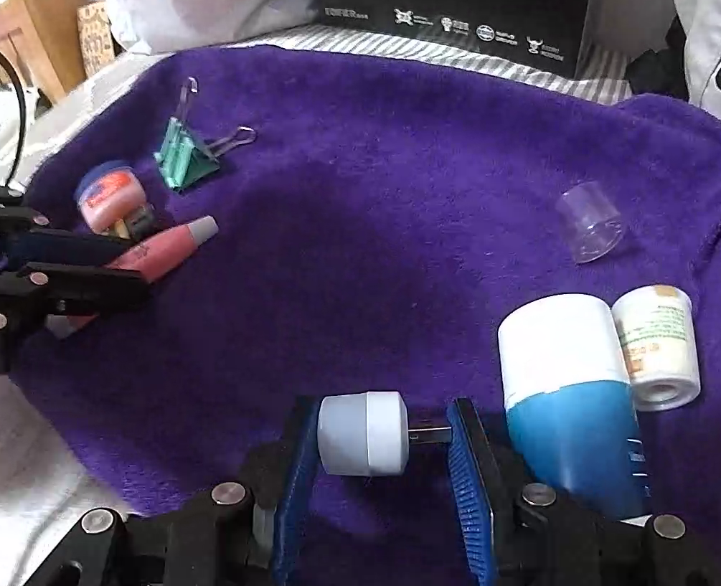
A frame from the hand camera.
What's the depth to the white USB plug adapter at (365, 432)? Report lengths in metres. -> 0.104 metres.
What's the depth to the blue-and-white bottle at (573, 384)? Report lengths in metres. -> 0.094 metres.
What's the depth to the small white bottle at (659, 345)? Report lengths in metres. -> 0.104 metres.
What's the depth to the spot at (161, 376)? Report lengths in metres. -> 0.149 metres.
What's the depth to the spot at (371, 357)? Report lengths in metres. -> 0.144 metres.
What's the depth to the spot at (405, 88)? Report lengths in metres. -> 0.197 metres.
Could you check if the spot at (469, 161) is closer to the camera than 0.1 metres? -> No.
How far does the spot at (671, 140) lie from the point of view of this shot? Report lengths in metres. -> 0.147 metres.
